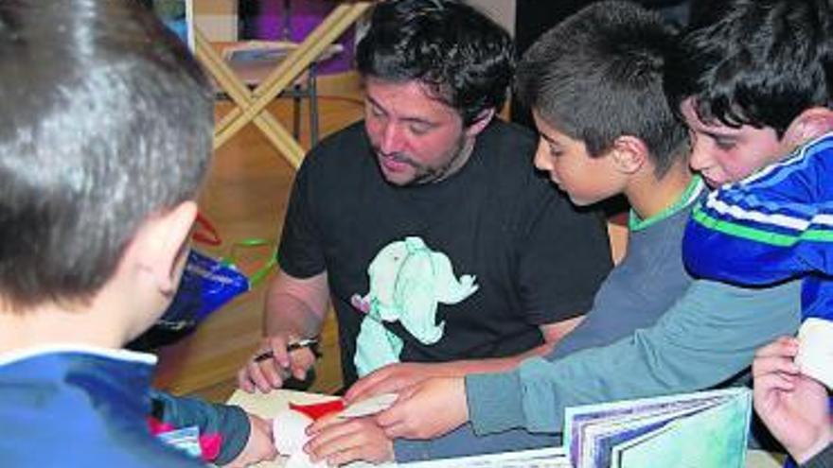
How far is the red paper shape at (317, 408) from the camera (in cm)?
141.6
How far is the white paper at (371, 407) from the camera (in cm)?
142.4
